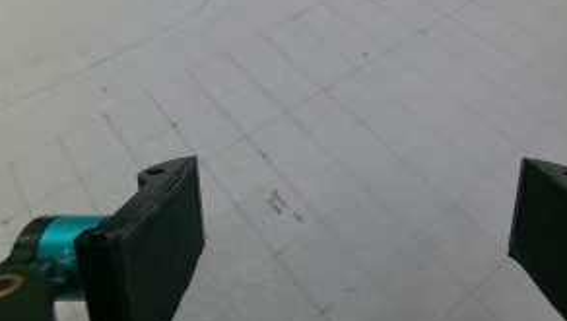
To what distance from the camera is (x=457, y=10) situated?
0.673 feet

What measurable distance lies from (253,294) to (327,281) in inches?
0.93

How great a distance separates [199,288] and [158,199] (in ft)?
0.209

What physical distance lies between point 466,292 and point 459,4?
0.149 meters

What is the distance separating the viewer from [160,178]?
9.2cm

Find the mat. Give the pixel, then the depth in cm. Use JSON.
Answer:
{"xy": [371, 74], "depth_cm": 18.4}

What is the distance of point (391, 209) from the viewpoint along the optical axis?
0.146 m

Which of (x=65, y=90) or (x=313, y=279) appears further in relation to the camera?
(x=65, y=90)

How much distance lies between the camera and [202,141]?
0.555 feet

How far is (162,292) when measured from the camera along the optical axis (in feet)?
0.261

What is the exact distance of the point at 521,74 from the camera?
0.177 meters

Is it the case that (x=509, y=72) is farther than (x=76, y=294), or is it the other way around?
(x=509, y=72)

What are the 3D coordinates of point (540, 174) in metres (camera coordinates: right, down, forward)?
(0.055, 0.003, 0.085)

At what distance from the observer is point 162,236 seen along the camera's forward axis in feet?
0.266

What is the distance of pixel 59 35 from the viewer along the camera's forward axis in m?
0.214

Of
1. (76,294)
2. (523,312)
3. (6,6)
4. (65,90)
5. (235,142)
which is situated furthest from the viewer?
(6,6)

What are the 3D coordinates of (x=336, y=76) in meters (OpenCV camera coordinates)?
(0.024, -0.037, 0.185)
